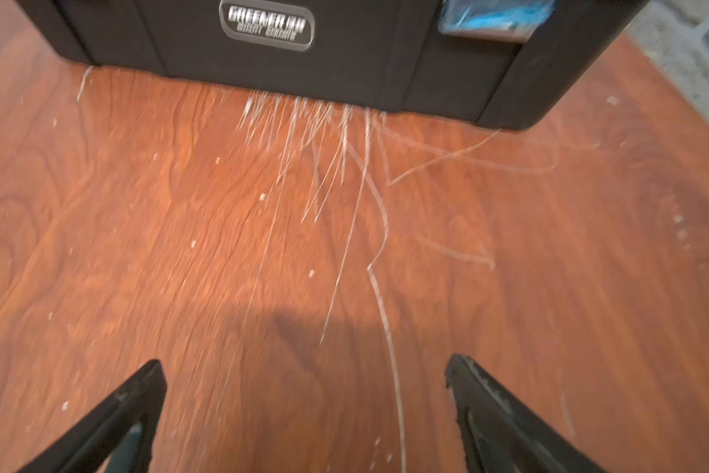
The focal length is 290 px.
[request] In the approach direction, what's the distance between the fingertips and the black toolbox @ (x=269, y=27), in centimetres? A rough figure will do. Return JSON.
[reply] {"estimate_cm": 15}
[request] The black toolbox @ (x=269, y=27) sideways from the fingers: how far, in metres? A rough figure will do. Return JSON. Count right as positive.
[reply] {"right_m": -0.03}
